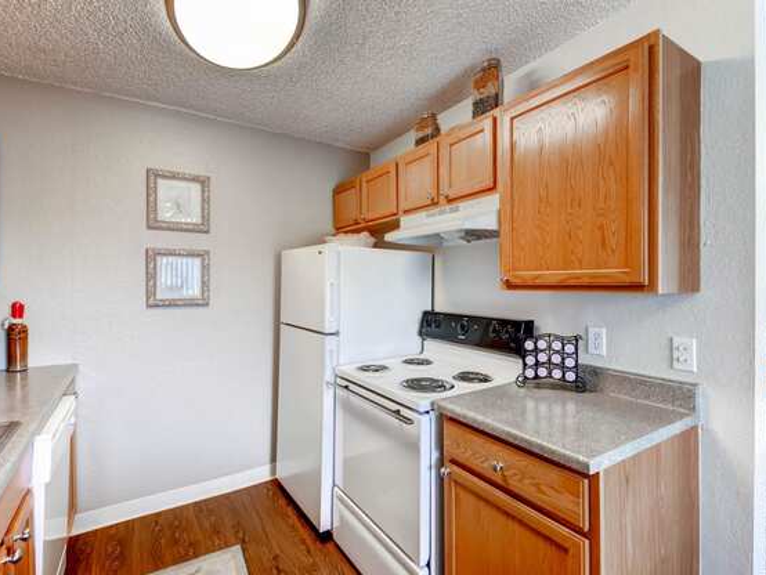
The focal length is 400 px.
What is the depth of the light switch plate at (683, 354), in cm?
138.3
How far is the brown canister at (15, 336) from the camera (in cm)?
190.1
